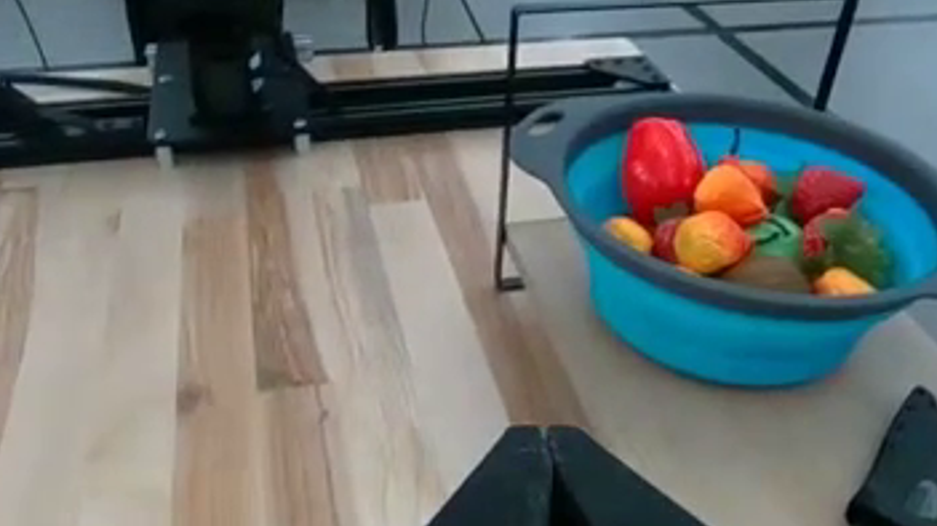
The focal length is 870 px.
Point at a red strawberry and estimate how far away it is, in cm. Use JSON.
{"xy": [826, 190], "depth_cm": 45.5}
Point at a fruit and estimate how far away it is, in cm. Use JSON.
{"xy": [660, 158], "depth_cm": 46.5}
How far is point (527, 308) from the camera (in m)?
0.549
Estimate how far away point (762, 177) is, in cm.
47.9
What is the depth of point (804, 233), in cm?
41.7
